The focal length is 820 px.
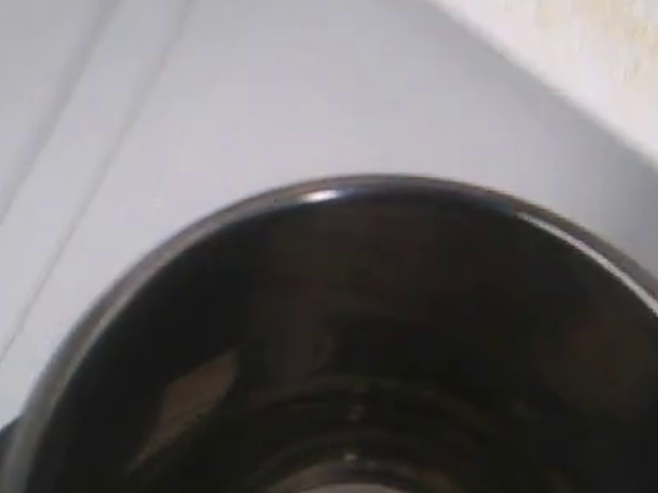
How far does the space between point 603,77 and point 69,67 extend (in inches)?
15.41

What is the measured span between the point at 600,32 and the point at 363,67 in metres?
0.250

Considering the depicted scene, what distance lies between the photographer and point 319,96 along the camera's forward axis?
2.097 ft

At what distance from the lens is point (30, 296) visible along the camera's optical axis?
642 mm

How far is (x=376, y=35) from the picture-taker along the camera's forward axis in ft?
2.089

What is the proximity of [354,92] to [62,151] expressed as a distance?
228mm

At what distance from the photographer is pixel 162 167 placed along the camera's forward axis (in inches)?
25.13

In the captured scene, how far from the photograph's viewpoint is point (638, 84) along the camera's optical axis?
1.514ft

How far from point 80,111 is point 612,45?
0.396 meters

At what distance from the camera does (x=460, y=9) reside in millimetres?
498

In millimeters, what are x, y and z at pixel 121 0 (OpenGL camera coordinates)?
(-158, 187, -628)

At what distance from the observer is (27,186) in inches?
25.01

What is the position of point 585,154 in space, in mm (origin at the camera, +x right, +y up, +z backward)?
(206, 74, -652)

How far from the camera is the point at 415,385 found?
0.360 feet

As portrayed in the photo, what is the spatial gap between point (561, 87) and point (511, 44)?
5.6 cm

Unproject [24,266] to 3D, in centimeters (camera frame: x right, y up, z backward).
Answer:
(-23.3, -1.5, -64.0)

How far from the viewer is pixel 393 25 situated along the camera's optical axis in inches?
25.07

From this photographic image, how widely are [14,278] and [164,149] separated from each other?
150 millimetres
